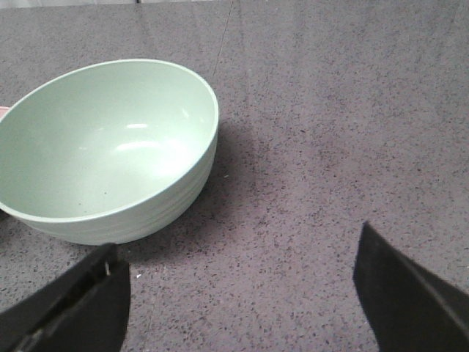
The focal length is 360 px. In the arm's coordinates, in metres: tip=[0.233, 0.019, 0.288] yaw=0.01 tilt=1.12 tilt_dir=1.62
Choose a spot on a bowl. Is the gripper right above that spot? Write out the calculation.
Bowl: at (110, 154)
Spot straight below the gripper: below the image
Error right in the image ≈ -0.153 m
Error up in the image ≈ 0.226 m
Image right, in the arm's axes = (cos(yaw), sin(yaw)) = (cos(0.01), sin(0.01)) = (1.000, 0.010)
Image up, in the arm's axes = (-sin(yaw), cos(yaw)) = (-0.010, 1.000)
Move = error right * image right + error up * image up = -0.153 * (1.000, 0.010) + 0.226 * (-0.010, 1.000) = (-0.155, 0.224) m
Goal = tip + move = (0.233, 0.019) + (-0.155, 0.224) = (0.078, 0.243) m
Length of the move = sqrt((-0.155)^2 + 0.224^2) = 0.272 m
Lined up (within 0.02 m)? 0.272 >= 0.02, so no
